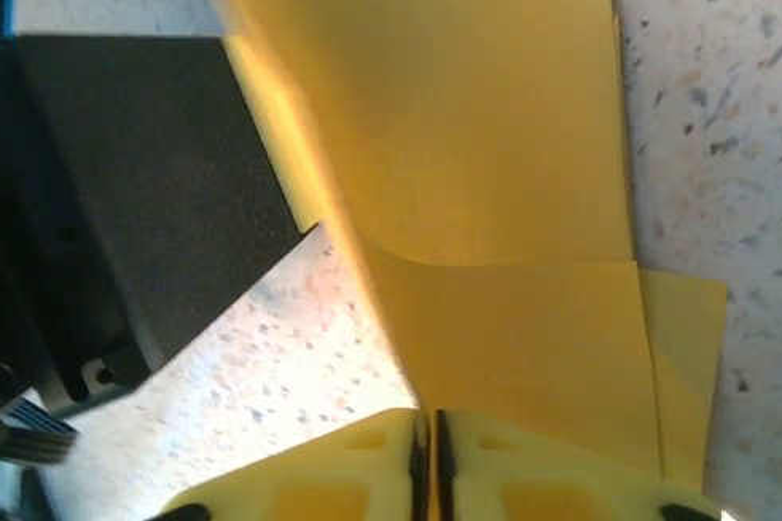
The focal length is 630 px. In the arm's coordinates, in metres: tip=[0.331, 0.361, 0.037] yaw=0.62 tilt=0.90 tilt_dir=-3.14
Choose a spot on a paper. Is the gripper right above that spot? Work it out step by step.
Paper: at (453, 59)
Spot straight below the gripper: (514, 410)
Gap right in the picture: about -0.010 m
Gap up in the picture: about 0.062 m
Picture right, in the arm's axes = (cos(yaw), sin(yaw)) = (cos(0.62), sin(0.62)) = (0.814, 0.581)
Picture up, in the arm's axes = (-sin(yaw), cos(yaw)) = (-0.581, 0.814)
Move = gap right * picture right + gap up * picture up = -0.010 * (0.814, 0.581) + 0.062 * (-0.581, 0.814) = (-0.044, 0.045) m
Target = tip + move = (0.331, 0.361) + (-0.044, 0.045) = (0.287, 0.406) m
Distance to move = sqrt((-0.044)^2 + 0.045^2) = 0.063 m
Lined up (within 0.02 m)? 0.063 >= 0.02, so no
